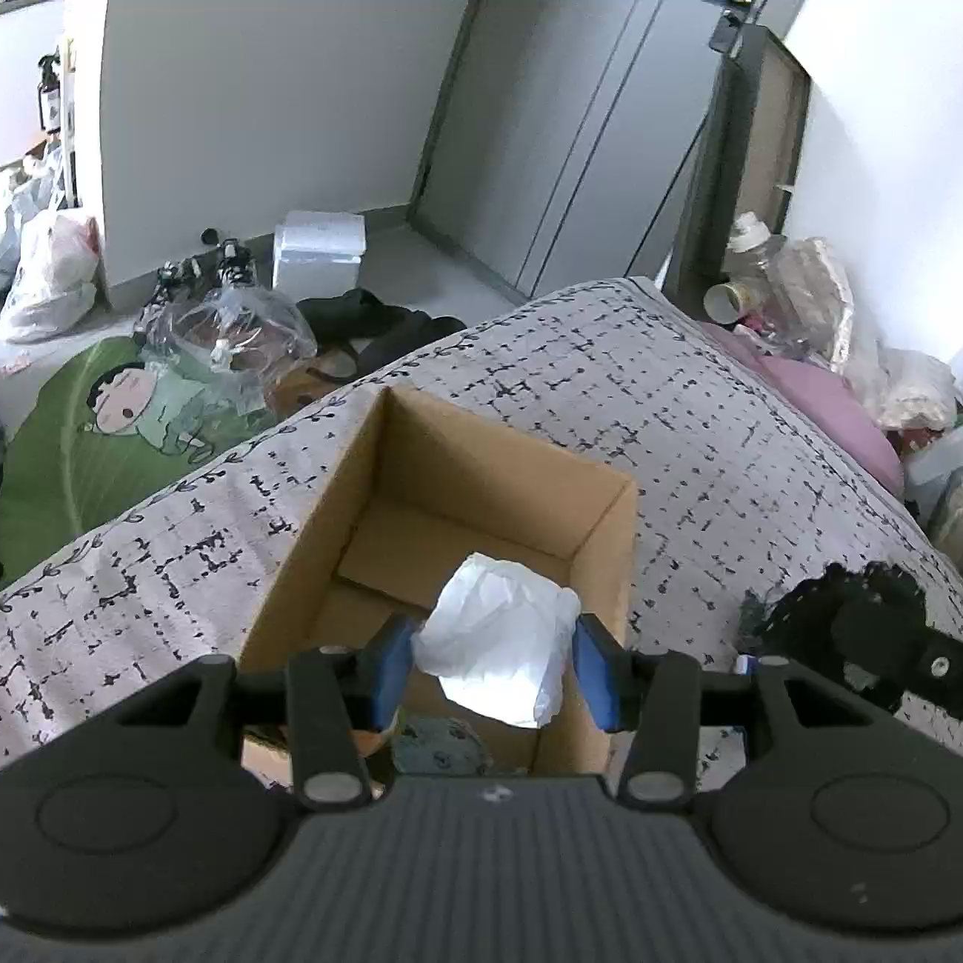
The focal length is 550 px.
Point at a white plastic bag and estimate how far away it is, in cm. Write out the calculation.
Position in the image: (494, 640)
Edge pixels: (469, 708), (537, 573)
Size in the image = √((537 − 469)² + (708 − 573)²) = 151 px
True size ≈ 4.0 cm
Distance = focal length × true size / size in the image = 550 × 4.0 / 151 = 14.6 cm
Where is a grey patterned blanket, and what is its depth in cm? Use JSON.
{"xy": [750, 499], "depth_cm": 47.0}
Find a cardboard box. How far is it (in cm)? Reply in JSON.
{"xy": [432, 483], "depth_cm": 34.1}
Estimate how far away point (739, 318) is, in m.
0.748
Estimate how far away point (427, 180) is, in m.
1.427
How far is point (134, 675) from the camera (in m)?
0.244
